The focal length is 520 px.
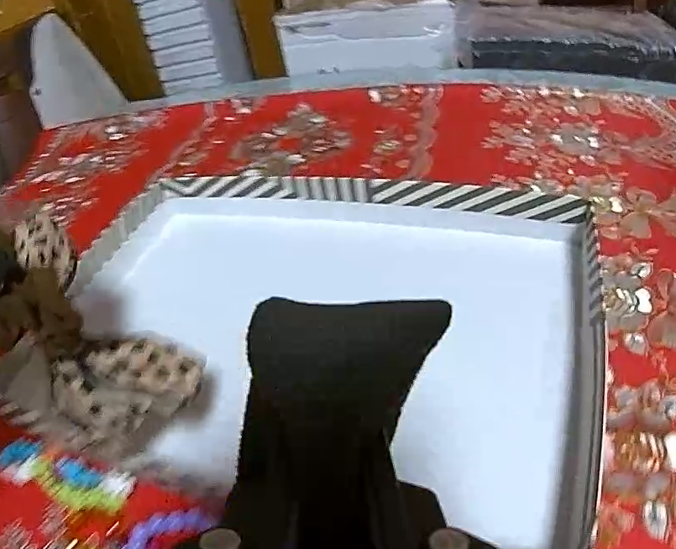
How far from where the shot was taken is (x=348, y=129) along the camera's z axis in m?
0.502

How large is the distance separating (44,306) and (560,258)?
0.291m

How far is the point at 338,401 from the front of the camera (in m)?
0.106

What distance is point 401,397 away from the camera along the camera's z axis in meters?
0.109

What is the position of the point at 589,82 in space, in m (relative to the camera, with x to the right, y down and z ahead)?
(0.299, -0.232, 0.529)

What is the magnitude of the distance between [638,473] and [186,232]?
1.164 feet

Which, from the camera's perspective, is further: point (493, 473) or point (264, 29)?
point (264, 29)

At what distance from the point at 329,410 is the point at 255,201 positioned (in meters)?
0.302

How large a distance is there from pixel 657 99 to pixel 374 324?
1.729 ft

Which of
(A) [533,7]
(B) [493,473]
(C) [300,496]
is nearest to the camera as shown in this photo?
(C) [300,496]

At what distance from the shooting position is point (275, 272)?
0.342 metres

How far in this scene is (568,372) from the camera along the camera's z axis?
0.803 feet

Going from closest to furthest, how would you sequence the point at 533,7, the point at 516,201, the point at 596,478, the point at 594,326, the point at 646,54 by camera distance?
the point at 596,478 < the point at 594,326 < the point at 516,201 < the point at 646,54 < the point at 533,7

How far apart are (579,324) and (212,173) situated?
14.12 inches

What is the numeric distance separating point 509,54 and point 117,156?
51.0 cm

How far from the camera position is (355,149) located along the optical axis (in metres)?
0.467

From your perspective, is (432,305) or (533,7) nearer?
(432,305)

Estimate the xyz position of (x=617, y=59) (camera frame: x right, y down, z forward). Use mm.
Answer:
(364, -286, 558)

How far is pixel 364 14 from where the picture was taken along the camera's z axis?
0.646 meters

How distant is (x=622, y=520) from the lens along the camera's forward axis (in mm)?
182

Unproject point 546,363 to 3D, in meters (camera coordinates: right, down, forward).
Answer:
(0.110, 0.045, 0.252)

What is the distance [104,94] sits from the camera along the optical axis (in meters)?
1.128

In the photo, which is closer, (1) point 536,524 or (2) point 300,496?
(2) point 300,496
